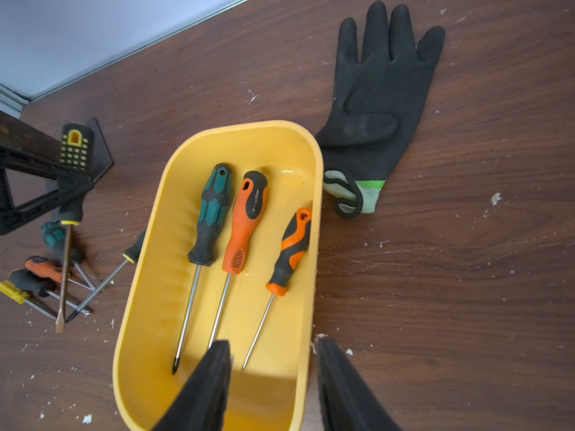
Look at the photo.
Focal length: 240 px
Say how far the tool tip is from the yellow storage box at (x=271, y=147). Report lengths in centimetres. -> Around 18.6 cm to the yellow storage box at (x=271, y=147).
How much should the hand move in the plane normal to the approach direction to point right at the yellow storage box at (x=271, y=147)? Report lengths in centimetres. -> To line the gripper up with the yellow storage box at (x=271, y=147) in its own frame, it should move 0.3 cm right and 3.9 cm up.
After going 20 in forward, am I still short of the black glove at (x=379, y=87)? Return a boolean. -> false
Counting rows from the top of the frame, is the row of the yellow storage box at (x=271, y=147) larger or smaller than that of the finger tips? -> The row number is smaller for the yellow storage box at (x=271, y=147).
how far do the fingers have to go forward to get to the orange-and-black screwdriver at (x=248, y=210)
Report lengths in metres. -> 0.161 m forward.
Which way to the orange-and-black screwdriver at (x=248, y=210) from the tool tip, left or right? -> Left, that's it.
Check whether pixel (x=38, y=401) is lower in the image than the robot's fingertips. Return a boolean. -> True.
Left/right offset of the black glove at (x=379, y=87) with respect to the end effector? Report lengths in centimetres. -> Should be 11.2 cm right.
